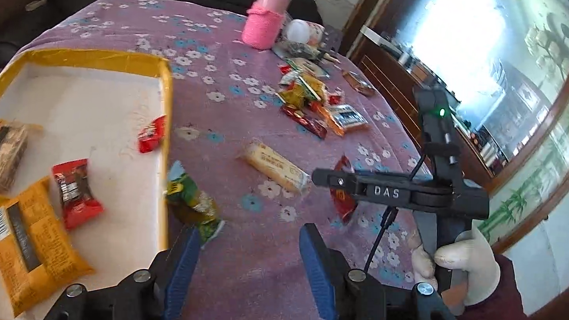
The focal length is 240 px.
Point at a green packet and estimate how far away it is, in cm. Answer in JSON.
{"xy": [190, 204], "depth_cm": 16.6}
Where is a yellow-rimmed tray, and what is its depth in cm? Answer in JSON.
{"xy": [92, 99], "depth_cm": 24.1}
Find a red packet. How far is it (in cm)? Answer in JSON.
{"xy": [79, 204], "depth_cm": 15.7}
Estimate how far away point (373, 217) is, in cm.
29.4
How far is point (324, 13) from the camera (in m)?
1.573
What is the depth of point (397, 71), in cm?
106.2
